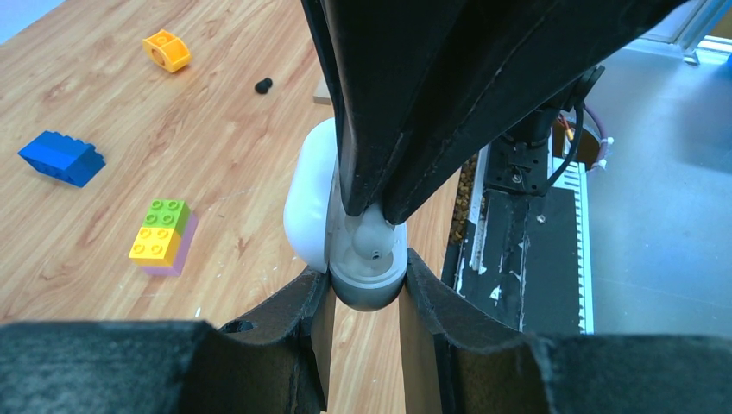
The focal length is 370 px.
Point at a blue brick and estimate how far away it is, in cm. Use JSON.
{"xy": [62, 157], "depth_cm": 40.0}
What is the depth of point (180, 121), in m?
0.48
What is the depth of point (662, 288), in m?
0.37
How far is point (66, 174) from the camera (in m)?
0.40
